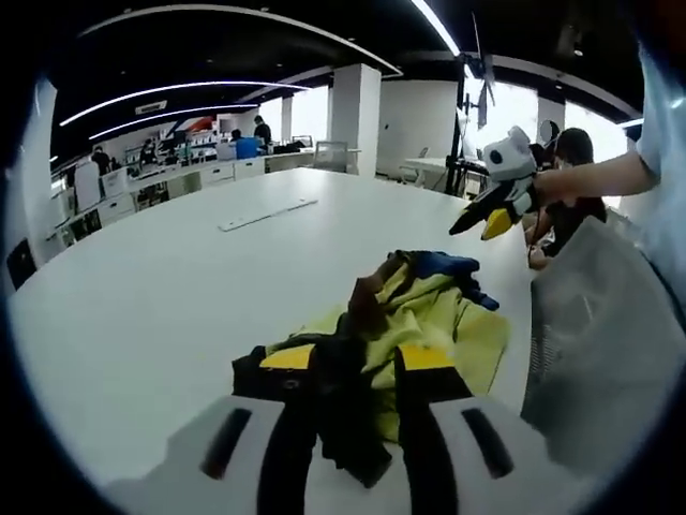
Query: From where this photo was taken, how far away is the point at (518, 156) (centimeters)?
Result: 23.9 cm
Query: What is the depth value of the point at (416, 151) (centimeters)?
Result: 447.4 cm
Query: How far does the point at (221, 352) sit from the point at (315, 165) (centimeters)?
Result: 313.3 cm
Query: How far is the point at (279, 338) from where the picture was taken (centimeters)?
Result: 21.2 cm
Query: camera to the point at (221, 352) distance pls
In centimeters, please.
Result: 18.6 cm
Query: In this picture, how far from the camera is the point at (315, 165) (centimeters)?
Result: 300.1 cm
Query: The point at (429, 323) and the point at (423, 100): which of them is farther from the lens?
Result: The point at (423, 100)
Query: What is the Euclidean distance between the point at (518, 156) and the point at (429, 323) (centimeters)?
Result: 26.5 cm
